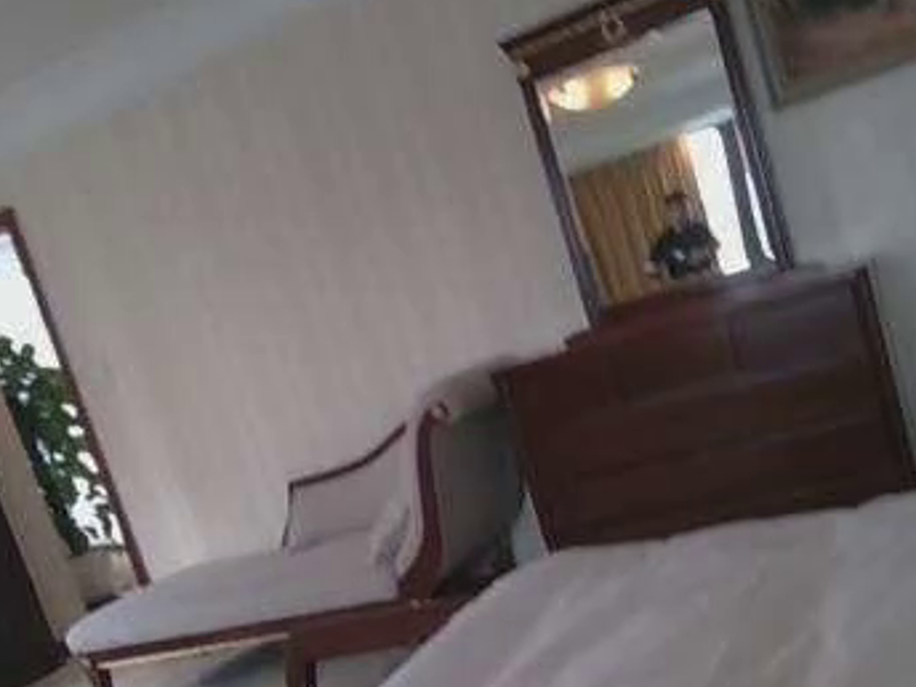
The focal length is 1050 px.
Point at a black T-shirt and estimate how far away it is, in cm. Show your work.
Location: (688, 251)
Endpoints: (650, 258), (718, 243)
Size in the image = √((718 - 650)² + (258 - 243)²) = 70 px
Actual size ≈ 21.9 cm
Distance = focal length · actual size / size in the image = 1050 · 21.9 / 70 = 328.5 cm
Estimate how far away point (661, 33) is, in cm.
319.8
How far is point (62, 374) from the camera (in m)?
4.474
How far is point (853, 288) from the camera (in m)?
2.816
